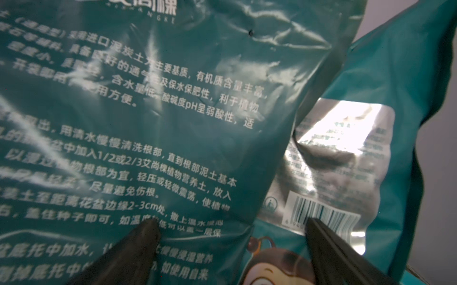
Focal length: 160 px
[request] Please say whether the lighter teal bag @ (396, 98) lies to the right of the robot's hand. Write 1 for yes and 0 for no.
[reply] 1
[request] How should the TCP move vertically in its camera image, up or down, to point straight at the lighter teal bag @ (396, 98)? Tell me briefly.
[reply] Up, in its own frame.
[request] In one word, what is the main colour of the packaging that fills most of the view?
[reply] Teal
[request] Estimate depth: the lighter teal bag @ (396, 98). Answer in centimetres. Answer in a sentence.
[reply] It's about 9.1 centimeters away.
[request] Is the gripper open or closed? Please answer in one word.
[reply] Open
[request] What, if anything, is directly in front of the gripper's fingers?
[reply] Teal plastic packaging with white printed text is directly in front of the fingers.
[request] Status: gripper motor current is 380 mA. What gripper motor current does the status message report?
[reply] The reported gripper motor current is 380 mA.
